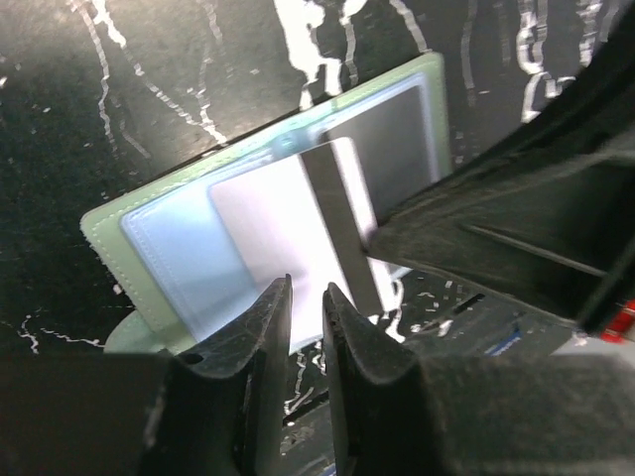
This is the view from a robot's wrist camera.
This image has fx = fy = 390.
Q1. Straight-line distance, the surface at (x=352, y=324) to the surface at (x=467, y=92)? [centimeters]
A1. 15.2 centimeters

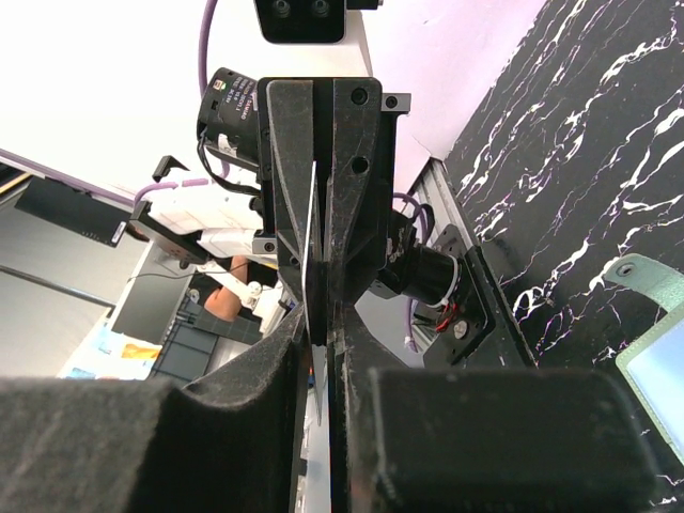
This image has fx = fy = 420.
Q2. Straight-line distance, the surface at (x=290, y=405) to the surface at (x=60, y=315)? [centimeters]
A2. 338.8 centimeters

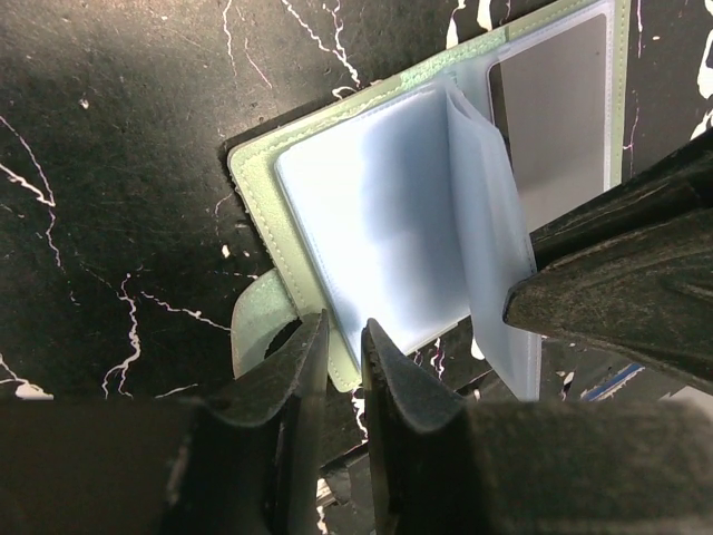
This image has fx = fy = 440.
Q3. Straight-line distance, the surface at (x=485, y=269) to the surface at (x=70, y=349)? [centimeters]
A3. 13.0 centimeters

